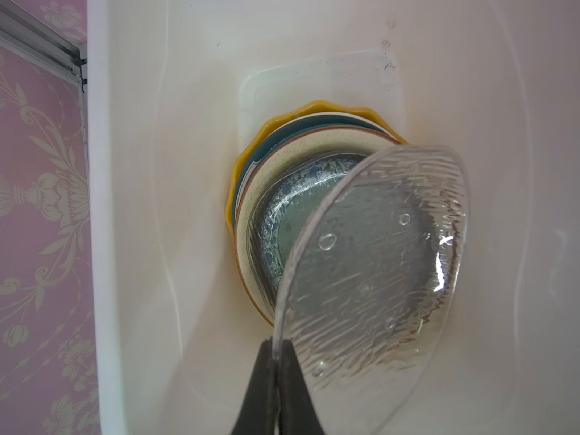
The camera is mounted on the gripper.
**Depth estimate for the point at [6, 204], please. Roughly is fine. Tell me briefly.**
Depth: 0.28 meters.

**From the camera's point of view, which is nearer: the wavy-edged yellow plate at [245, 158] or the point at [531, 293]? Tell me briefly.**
The nearer one is the point at [531, 293].

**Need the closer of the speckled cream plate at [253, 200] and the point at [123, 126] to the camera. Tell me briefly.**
That would be the point at [123, 126].

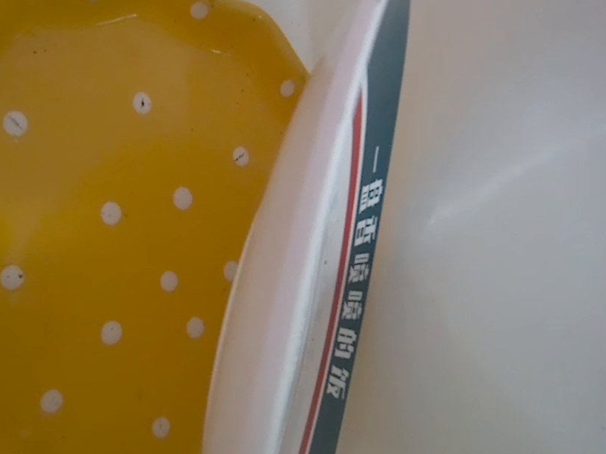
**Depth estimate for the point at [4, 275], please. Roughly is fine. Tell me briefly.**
Depth: 0.16 meters.

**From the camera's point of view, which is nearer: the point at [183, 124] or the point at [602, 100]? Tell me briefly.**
The nearer one is the point at [602, 100].

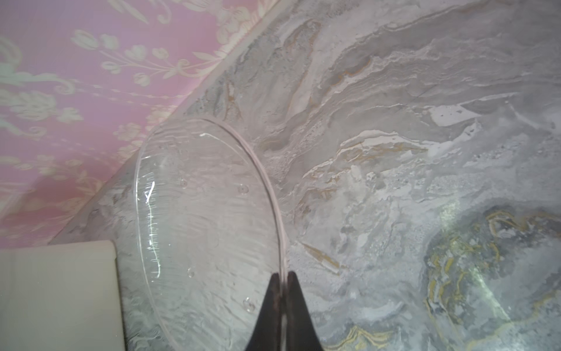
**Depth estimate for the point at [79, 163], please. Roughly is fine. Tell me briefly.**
Depth: 0.40 meters.

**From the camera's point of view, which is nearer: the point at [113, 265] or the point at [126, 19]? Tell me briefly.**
The nearer one is the point at [126, 19].

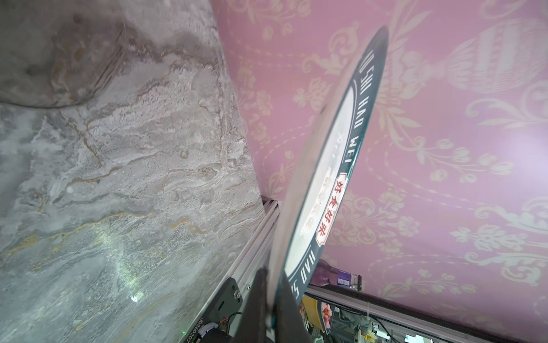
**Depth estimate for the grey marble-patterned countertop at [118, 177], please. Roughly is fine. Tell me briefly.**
Depth: 0.21 meters.

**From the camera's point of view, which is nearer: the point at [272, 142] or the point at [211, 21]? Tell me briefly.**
The nearer one is the point at [211, 21].

